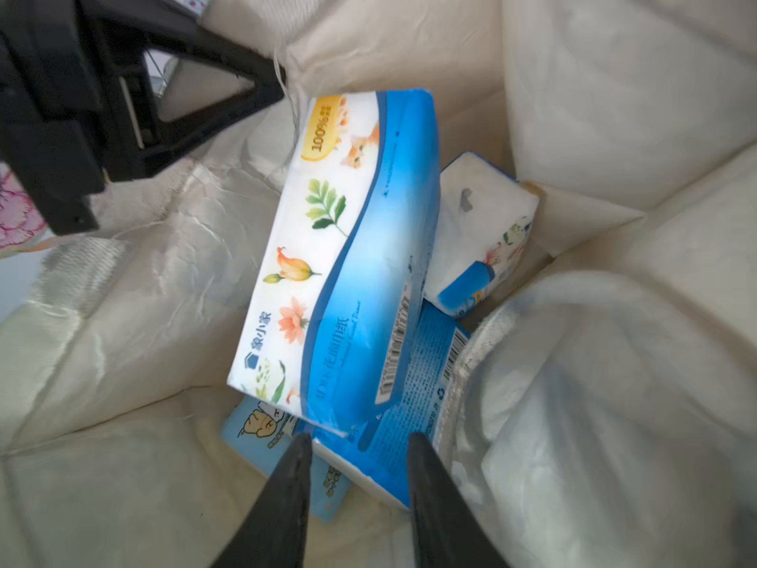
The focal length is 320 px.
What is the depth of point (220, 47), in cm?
12.5
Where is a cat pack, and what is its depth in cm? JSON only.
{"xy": [331, 322], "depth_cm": 13.3}
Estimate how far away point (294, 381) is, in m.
0.132
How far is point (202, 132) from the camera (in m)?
0.148
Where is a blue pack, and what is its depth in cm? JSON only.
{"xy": [259, 429], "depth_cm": 23.4}
